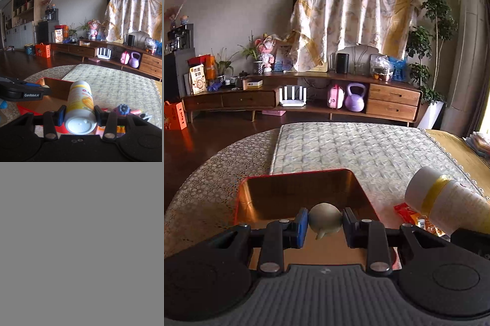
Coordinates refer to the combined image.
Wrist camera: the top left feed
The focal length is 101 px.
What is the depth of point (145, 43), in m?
1.289
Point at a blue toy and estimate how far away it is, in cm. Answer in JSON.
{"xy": [122, 109], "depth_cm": 29.1}
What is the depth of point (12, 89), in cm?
11.6
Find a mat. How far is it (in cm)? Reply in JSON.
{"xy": [123, 83], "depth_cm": 50.1}
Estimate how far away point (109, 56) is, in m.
1.791
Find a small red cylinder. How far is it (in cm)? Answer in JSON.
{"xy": [136, 111], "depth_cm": 31.8}
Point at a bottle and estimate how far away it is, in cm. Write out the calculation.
Location: (81, 99)
Edges: (66, 109), (94, 105)
Size in the image = sqrt((94 - 66)^2 + (109 - 105)^2) = 28 px
Physical size ≈ 3.6 cm
Distance = focal length * physical size / size in the image = 101 * 3.6 / 28 = 13.0 cm
